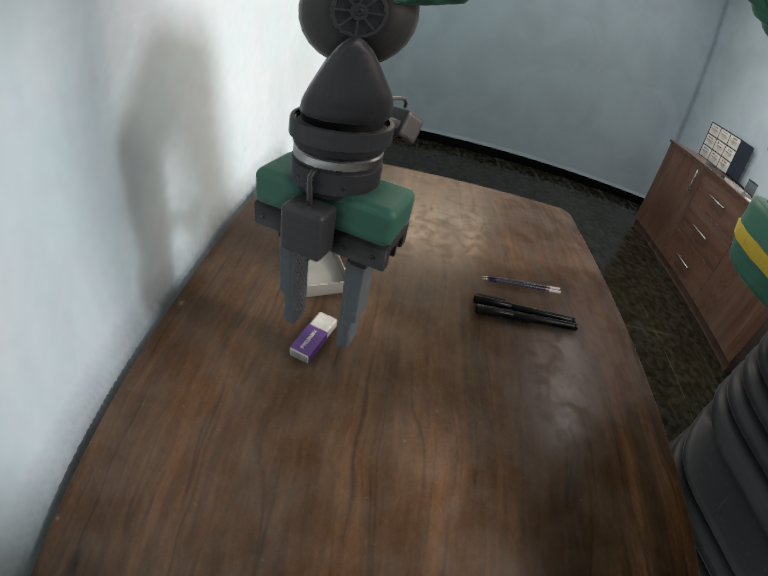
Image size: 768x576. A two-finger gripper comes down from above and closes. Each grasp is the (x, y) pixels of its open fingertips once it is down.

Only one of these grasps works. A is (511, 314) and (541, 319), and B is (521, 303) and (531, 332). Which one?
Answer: B

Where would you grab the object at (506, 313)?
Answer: [[523, 303], [525, 330]]

